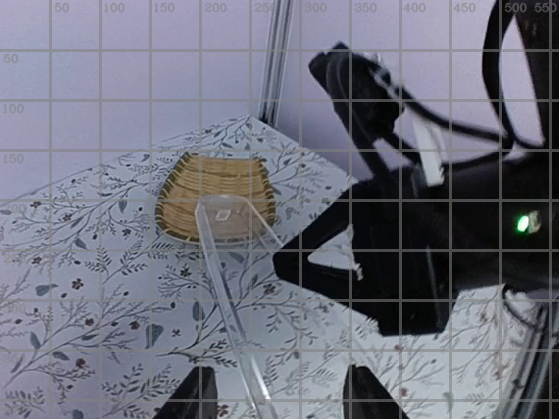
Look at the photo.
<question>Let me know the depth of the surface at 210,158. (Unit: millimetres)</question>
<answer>~581 mm</answer>
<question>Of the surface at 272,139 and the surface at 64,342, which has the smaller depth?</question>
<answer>the surface at 64,342</answer>
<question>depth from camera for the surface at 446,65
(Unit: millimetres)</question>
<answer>~487 mm</answer>
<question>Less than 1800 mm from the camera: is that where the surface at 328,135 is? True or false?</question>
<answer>true</answer>
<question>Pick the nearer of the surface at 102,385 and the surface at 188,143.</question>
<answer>the surface at 102,385</answer>
